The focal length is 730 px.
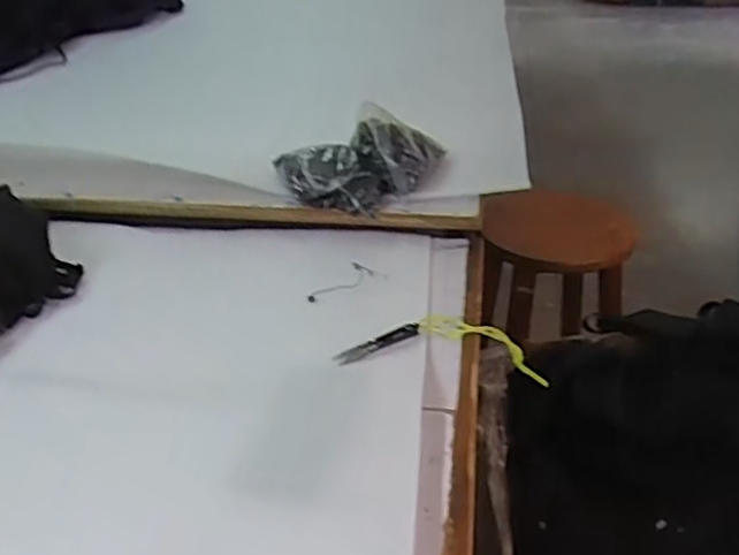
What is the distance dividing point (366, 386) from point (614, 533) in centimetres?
38.7

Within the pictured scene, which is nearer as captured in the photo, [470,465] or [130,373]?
[470,465]

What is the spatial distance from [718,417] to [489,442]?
292 millimetres

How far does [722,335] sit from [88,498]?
804mm

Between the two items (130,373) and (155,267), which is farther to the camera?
(155,267)

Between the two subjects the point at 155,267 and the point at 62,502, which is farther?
the point at 155,267

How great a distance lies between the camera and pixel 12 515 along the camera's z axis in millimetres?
656

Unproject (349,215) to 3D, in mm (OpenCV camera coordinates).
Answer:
(-26, -78, 933)

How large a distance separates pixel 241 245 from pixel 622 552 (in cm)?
57.9

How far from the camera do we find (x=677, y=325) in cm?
103.8

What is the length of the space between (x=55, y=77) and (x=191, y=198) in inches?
34.37

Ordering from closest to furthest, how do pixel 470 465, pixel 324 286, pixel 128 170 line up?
pixel 470 465 < pixel 324 286 < pixel 128 170

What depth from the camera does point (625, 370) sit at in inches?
39.38

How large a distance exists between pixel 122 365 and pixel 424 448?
318mm

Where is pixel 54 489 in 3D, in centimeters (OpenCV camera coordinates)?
(-28.9, 19.5, 67.3)

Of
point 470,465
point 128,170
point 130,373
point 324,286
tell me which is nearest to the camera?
point 470,465

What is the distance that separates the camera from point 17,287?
2.648ft

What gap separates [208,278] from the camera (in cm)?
87.3

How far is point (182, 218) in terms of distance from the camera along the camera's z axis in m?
0.957

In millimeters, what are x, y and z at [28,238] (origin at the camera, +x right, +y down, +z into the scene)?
(-391, -44, 842)

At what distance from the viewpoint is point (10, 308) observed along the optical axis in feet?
2.584

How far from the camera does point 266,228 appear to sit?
93.8 centimetres

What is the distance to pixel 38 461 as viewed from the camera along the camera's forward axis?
678 mm
